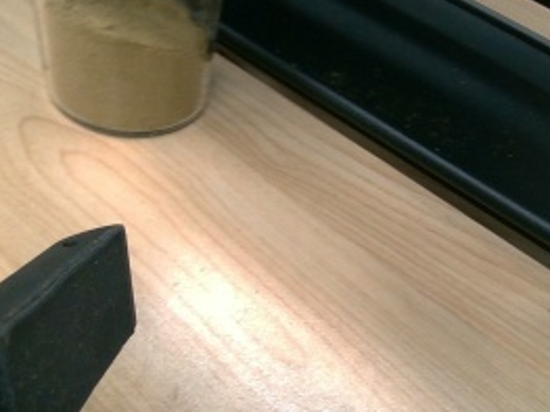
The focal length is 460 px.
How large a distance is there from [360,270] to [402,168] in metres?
0.04

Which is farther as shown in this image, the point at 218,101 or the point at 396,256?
the point at 218,101

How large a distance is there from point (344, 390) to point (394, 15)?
16.5 cm

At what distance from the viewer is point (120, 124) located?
0.11 metres

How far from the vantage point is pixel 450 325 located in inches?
3.88

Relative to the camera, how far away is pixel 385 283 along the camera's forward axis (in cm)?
10.3

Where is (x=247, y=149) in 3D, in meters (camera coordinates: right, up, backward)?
(-0.007, 0.015, -0.124)

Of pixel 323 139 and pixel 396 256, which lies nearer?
pixel 396 256

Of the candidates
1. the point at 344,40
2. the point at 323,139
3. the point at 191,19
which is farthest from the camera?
the point at 344,40

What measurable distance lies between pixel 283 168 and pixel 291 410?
0.206ft

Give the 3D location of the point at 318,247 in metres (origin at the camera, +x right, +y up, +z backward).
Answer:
(0.010, -0.010, -0.106)

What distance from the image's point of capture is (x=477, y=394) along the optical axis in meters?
0.09

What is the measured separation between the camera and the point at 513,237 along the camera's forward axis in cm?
12.4

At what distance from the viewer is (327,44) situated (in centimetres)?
16.0

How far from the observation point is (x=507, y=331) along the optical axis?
10.1cm

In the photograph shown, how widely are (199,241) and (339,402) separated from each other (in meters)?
0.04

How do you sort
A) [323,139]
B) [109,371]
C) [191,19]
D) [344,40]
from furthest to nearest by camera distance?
[344,40]
[323,139]
[191,19]
[109,371]

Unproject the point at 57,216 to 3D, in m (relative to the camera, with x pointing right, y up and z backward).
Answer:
(-0.044, -0.002, -0.097)

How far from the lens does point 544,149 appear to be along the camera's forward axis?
0.15 meters

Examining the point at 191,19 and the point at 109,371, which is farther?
the point at 191,19

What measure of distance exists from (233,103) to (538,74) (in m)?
0.14

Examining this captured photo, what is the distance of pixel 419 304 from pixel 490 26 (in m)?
0.18

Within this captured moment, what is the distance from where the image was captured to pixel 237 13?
160 millimetres
